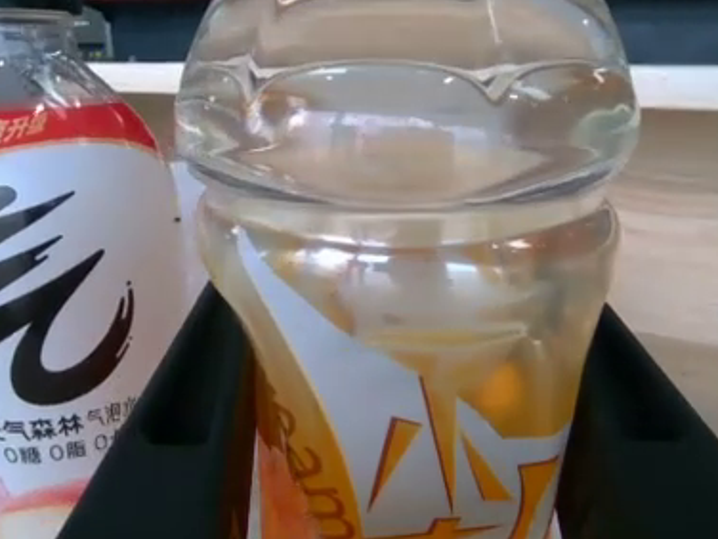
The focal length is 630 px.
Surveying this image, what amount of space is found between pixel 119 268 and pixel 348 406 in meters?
0.078

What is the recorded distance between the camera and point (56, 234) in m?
0.130

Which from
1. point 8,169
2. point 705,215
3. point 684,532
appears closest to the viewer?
point 684,532

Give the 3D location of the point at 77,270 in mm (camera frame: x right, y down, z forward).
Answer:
(-61, 0, 134)

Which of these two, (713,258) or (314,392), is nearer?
(314,392)

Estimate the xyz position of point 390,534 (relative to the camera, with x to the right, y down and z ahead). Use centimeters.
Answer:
(0.5, 4.0, 9.4)

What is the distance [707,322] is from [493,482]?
40.7 centimetres

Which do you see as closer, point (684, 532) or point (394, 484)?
point (684, 532)

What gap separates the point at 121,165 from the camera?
140 mm

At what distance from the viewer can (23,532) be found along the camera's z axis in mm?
154

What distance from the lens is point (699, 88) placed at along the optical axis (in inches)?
11.92

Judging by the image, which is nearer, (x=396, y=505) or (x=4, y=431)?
(x=396, y=505)

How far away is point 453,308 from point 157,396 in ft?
0.141

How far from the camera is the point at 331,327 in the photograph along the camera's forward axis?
8.4 cm

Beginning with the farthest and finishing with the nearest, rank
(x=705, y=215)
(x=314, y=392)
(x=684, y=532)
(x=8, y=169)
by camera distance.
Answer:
(x=705, y=215)
(x=8, y=169)
(x=314, y=392)
(x=684, y=532)

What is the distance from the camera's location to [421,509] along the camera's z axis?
9.3 centimetres

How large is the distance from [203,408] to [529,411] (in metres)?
0.046

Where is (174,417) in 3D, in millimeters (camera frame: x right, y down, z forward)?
(-26, 21, 87)

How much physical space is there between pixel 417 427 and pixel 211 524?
3.2 centimetres

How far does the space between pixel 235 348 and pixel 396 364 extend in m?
0.026

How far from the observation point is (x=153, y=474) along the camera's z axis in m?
0.075

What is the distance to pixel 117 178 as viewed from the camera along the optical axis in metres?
0.139

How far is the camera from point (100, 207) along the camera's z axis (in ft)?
0.445
